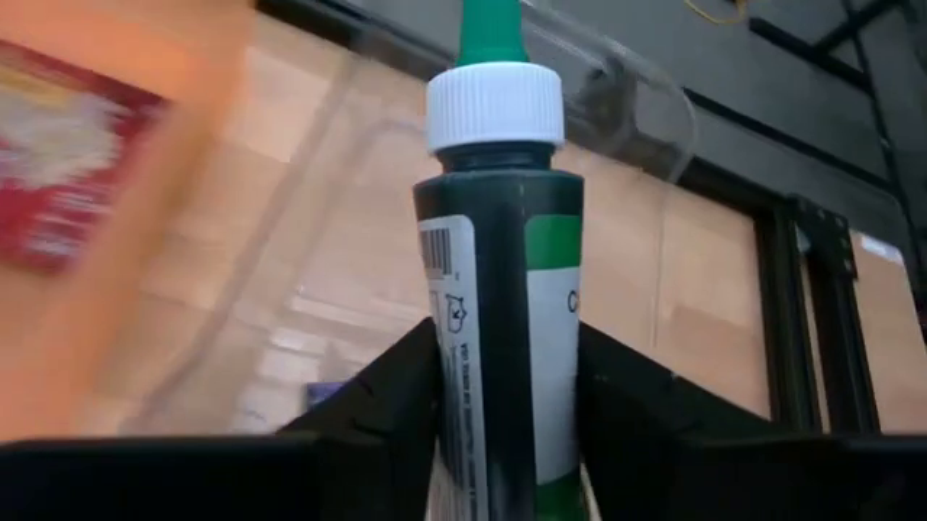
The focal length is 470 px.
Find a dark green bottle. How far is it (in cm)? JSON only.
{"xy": [500, 261], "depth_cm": 7.6}
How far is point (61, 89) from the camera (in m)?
0.230
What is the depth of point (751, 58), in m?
2.069
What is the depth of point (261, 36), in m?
0.294
